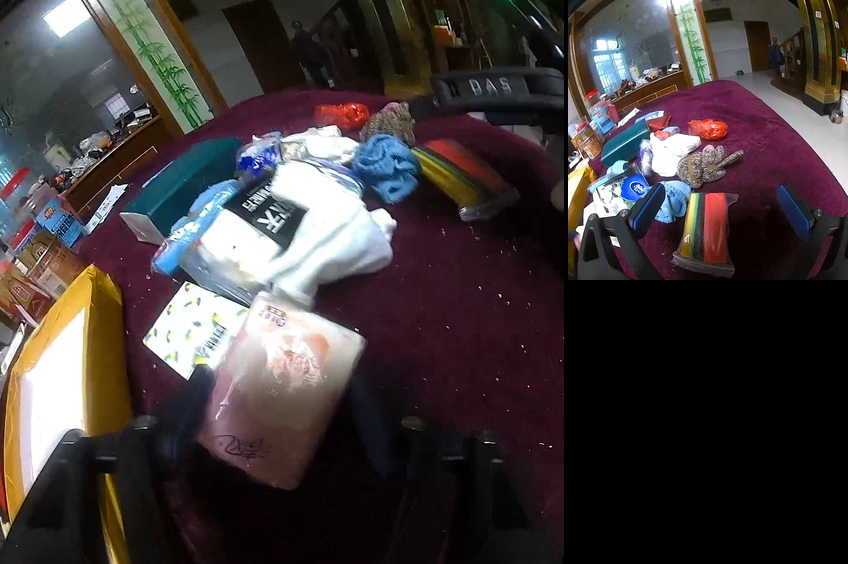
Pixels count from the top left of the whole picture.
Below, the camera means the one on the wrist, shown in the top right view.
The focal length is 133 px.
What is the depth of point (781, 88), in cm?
238.7
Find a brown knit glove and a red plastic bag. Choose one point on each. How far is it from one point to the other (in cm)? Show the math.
Brown knit glove: pixel (704, 165), depth ≈ 16.6 cm
Red plastic bag: pixel (709, 127), depth ≈ 23.9 cm
Difference in the image plane ≈ 5.7 cm
Depth difference = 23.9 − 16.6 = 7.3 cm
Total distance = √(difference in the image plane² + depth difference²) = √(5.7² + 7.3²) = 9.3 cm
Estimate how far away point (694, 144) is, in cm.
23.7
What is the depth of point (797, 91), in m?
2.044
